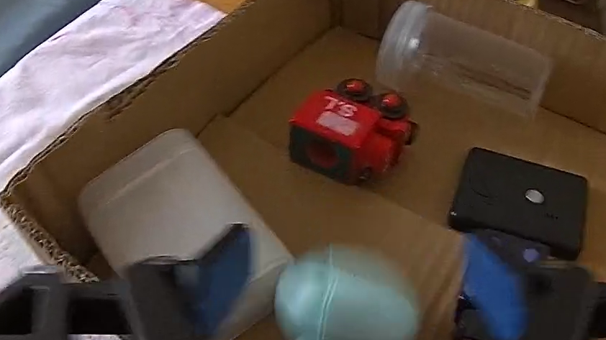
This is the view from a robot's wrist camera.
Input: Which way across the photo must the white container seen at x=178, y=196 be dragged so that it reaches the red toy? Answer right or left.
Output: right
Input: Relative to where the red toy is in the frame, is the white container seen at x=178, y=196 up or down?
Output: down
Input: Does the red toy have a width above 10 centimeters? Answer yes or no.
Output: No.
